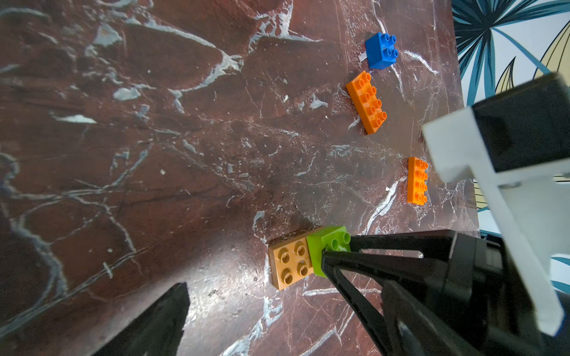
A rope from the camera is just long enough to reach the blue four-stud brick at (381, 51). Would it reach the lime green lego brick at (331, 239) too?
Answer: yes
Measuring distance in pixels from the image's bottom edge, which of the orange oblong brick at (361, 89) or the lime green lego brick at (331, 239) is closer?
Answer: the lime green lego brick
